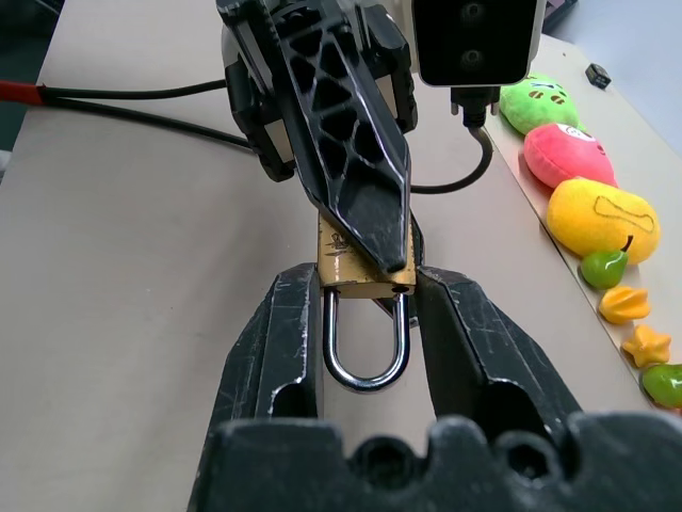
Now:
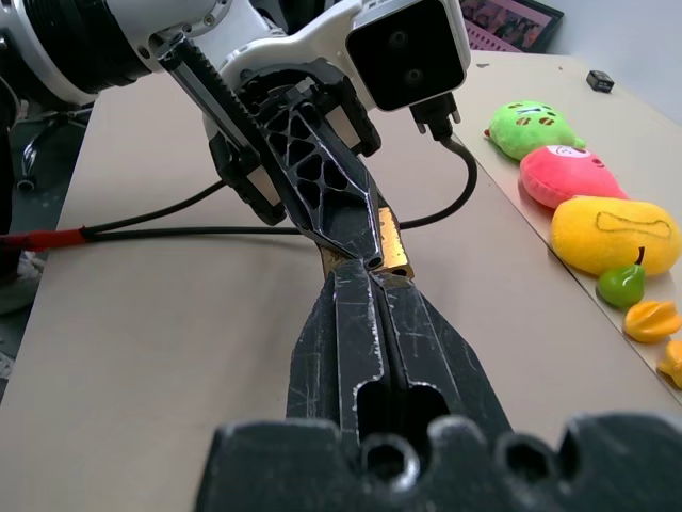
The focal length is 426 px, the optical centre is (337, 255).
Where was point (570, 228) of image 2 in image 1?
[569, 207]
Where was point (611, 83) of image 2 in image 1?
[608, 80]
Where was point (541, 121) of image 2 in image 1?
[553, 98]
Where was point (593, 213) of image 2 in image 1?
[593, 196]
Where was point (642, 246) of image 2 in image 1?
[630, 235]
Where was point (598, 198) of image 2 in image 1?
[597, 183]
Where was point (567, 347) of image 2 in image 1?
[548, 317]
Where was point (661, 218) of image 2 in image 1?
[648, 212]
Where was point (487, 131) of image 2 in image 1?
hidden
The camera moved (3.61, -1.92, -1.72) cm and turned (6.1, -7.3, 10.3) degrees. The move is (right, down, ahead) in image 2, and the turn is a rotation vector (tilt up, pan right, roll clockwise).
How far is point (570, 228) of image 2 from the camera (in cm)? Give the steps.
In image 1: (569, 207)
Lens distortion: small
Without the rotation = (569, 207) rotated by (-6.1, 7.3, -10.3) degrees = (632, 202)
Disparity in x = 632 - 570 = 62 px
Pixels from centre = 632 - 337 = 295 px
Depth = (focal length * move right - pixels from centre * move ahead) / disparity = (426 * 3.61 - 295 * (-1.72)) / 62 = (1537.86 - (-507.4)) / 62 = 2045.26 / 62 = 33.0 cm
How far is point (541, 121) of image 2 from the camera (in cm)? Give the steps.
In image 1: (553, 98)
Lens distortion: small
Without the rotation = (553, 98) rotated by (-6.1, 7.3, -10.3) degrees = (586, 97)
Disparity in x = 586 - 541 = 45 px
Pixels from centre = 586 - 337 = 249 px
Depth = (focal length * move right - pixels from centre * move ahead) / disparity = (426 * 3.61 - 249 * (-1.72)) / 45 = (1537.86 - (-428.28)) / 45 = 1966.14 / 45 = 43.7 cm
